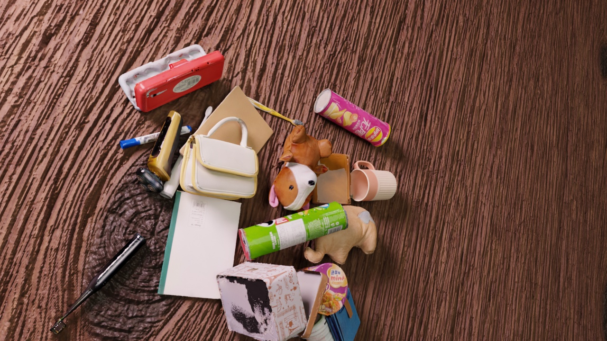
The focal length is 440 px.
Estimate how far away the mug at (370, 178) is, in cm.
115.0
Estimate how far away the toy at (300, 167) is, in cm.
100.9
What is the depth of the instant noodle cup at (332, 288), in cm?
99.5
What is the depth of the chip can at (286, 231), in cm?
96.3
